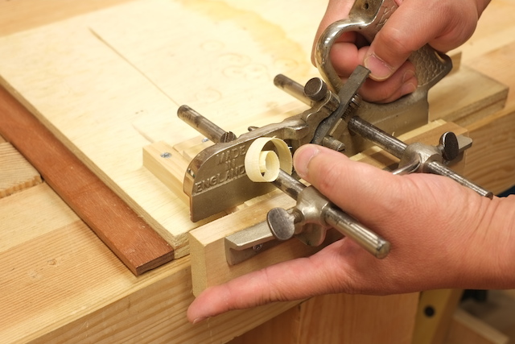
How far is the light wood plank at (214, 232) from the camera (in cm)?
75.7
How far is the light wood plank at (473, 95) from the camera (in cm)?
93.6
